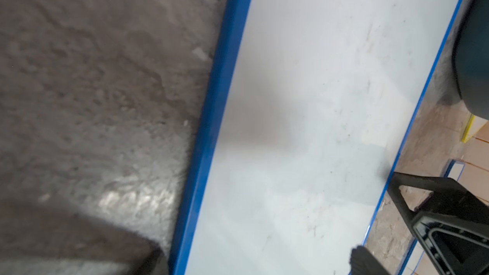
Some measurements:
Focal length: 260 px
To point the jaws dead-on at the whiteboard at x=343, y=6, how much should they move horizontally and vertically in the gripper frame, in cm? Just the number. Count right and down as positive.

+3.5, -7.5

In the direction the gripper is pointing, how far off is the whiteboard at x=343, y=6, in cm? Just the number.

5.4

